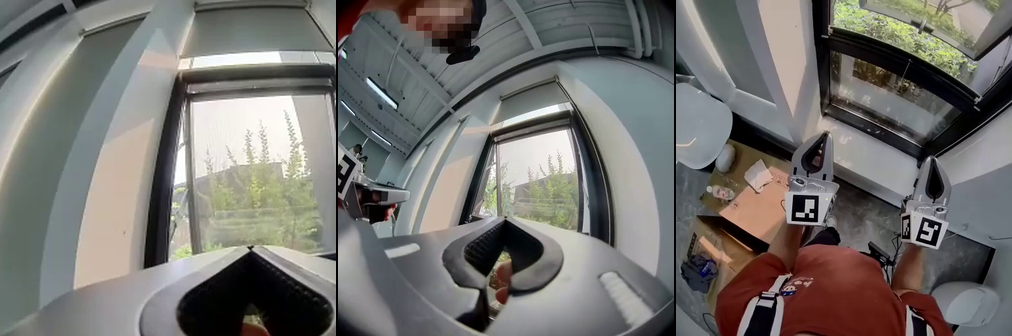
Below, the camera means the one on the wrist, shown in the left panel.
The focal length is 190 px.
How much extra depth does pixel (233, 22) have over pixel (233, 78)? Answer in a sentence.
Answer: From the camera, pixel (233, 22) is more distant than pixel (233, 78) by 5.2 inches.
Give the 3D distance separating pixel (147, 201) and pixel (243, 13). Answer in a sentence.
Answer: The vector from pixel (147, 201) to pixel (243, 13) has a length of 45.3 inches.
pixel (252, 27) further than 47 inches from cam
(yes/no)
Answer: No.
Between pixel (203, 193) and pixel (233, 22), how far is it? Answer in a sentence.
Answer: Pixel (233, 22) and pixel (203, 193) sit about 36.8 inches from each other.
Check whether the distance from the camera to pixel (285, 157) is below 10 inches. (yes/no)
Answer: No.
I wonder if pixel (243, 13) is further away from the camera than pixel (147, 201). (yes/no)
Answer: Yes.
Distance of pixel (203, 193) from the lens? Answer in a sentence.
Answer: The scene depth at pixel (203, 193) is 33.4 inches.
What's the 3D distance pixel (252, 27) to pixel (285, 157)? Answer in a sentence.
Answer: The segment joining pixel (252, 27) and pixel (285, 157) has a length of 28.2 inches.
